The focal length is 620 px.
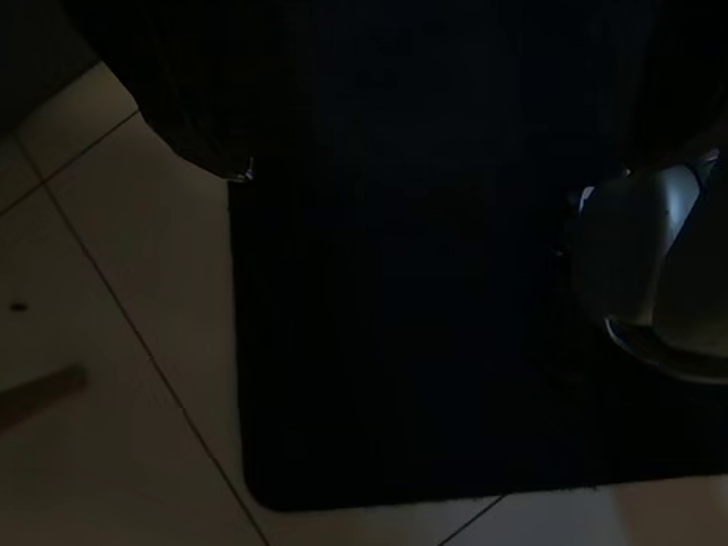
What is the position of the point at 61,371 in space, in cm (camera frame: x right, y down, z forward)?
(-34.5, 11.2, 72.6)

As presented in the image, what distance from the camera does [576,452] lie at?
0.610m

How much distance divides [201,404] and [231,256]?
0.167 meters

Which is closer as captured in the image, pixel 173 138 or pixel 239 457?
pixel 173 138

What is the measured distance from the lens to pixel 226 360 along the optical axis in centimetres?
69.9

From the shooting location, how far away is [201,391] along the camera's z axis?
0.702 metres

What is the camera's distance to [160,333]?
72.1 cm

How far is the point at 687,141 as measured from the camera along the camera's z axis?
0.301ft

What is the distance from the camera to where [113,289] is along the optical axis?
29.35 inches

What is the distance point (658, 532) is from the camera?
600 mm

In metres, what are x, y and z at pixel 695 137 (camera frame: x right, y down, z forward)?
(0.049, -0.020, 0.089)

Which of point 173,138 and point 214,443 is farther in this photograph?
point 214,443

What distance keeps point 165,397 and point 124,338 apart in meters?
0.088

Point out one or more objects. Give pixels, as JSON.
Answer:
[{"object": "black floor mat", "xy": [399, 358]}]

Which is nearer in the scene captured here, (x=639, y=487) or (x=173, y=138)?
(x=173, y=138)

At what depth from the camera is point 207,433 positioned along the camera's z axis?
2.277ft

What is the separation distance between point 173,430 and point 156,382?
0.058 m

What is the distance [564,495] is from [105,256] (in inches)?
22.73
